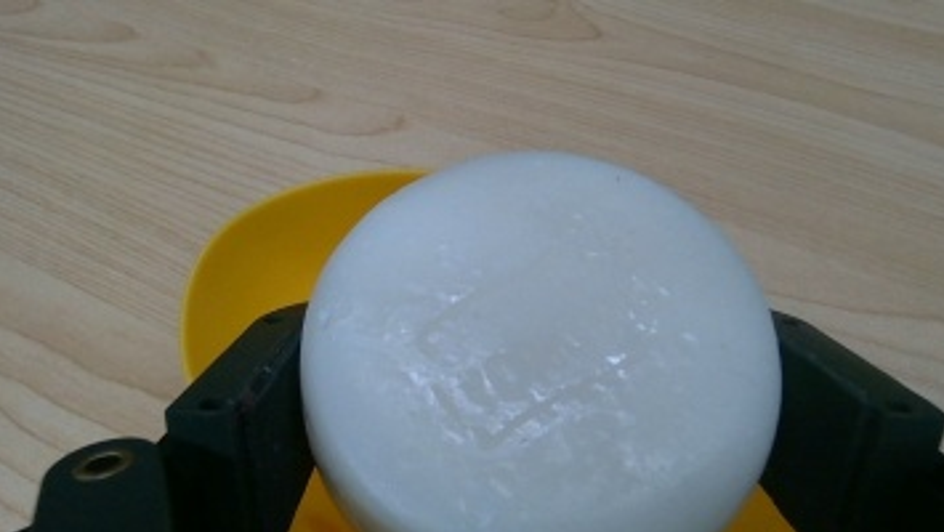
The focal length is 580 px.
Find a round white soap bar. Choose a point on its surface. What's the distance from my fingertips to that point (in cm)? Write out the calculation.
Where the fingertips would meet: pixel (520, 352), depth ~ 11.2 cm
Round white soap bar: pixel (541, 371), depth ~ 7.2 cm
Ahead = object depth - fingertip depth = 7.2 - 11.2 = -4.0 cm
Right of the fingertips ~ -0.1 cm
Down from the fingertips ~ 0.0 cm
Distance = sqrt(ahead**2 + right**2 + down**2) = sqrt((-4.0)**2 + (-0.1)**2 + 0.0**2) = 4.0 cm
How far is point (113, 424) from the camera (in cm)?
15.5
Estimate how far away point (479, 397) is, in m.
0.071
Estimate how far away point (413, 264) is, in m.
0.078
